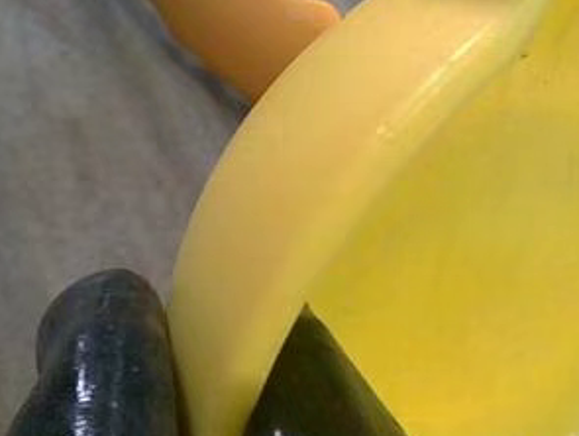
What is the depth value of the point at (x=489, y=260)?
=> 4.8 in.
Tell me the distance between the camera and the point at (x=50, y=67).
=> Around 6.3 in.
How far does the point at (x=50, y=67) sit from the point at (x=489, y=260)?
=> It comes to 3.7 in.
Estimate depth: the point at (x=497, y=273).
=> Close to 4.8 in.
